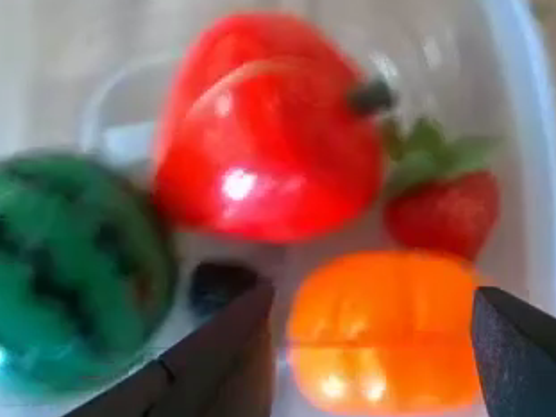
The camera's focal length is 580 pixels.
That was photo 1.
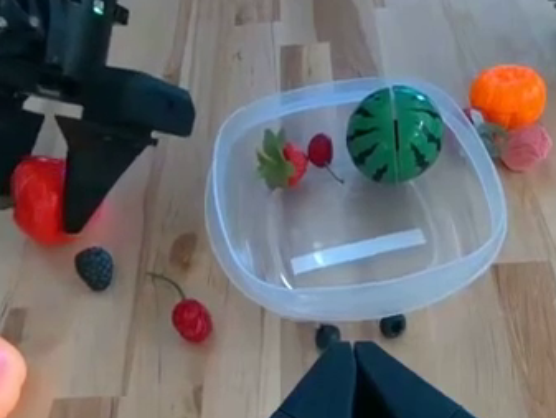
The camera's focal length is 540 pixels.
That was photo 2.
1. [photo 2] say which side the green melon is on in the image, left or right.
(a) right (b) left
a
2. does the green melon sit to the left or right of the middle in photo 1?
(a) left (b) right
a
